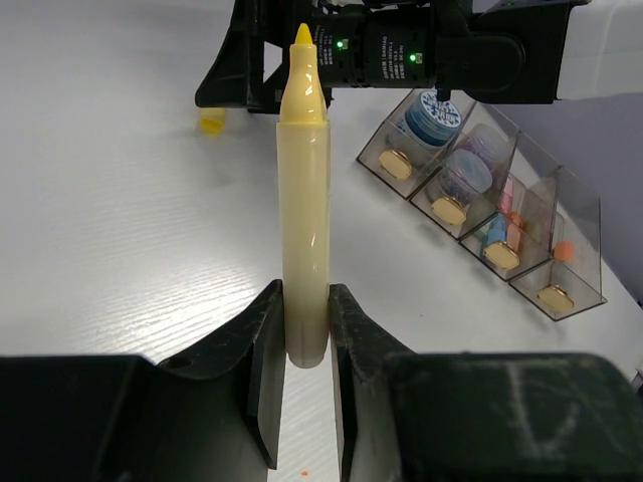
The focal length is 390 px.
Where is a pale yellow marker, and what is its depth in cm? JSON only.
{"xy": [302, 128], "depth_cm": 10.0}
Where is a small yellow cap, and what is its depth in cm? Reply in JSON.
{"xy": [304, 39], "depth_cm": 10.4}
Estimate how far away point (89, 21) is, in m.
0.387
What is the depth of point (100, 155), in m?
0.318
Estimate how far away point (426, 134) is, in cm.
45.4
